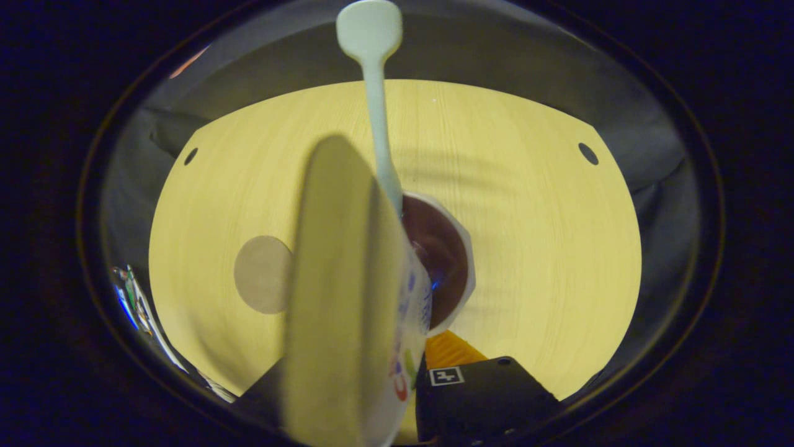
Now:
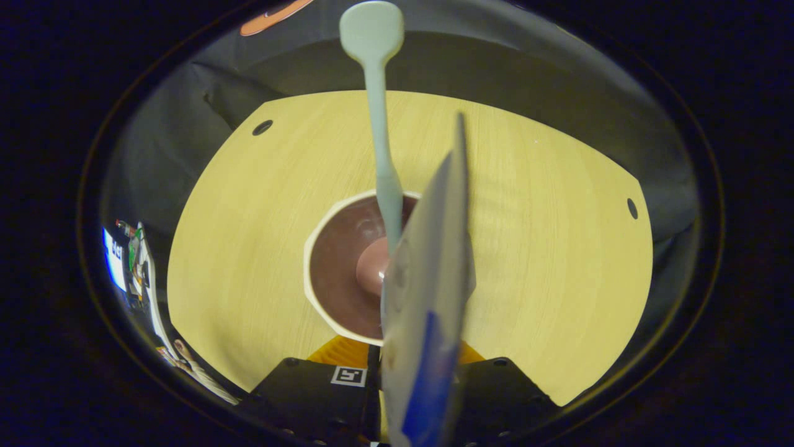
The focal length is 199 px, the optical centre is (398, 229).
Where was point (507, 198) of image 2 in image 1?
[432, 172]
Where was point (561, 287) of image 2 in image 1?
[515, 253]
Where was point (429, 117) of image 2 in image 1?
[351, 111]
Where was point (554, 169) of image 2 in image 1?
[488, 134]
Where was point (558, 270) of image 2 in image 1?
[506, 235]
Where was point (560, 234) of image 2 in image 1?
[501, 198]
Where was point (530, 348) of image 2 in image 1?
[495, 321]
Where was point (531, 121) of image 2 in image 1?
[460, 93]
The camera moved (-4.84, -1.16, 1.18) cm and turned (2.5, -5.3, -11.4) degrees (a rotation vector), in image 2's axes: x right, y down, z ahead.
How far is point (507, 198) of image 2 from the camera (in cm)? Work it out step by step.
Match in image 1: (432, 172)
Lens distortion: too large to triangulate
Depth by eye ≈ 18.3 cm
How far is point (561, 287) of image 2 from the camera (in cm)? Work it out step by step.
Match in image 1: (515, 253)
Lens distortion: too large to triangulate
Depth by eye ≈ 14.9 cm
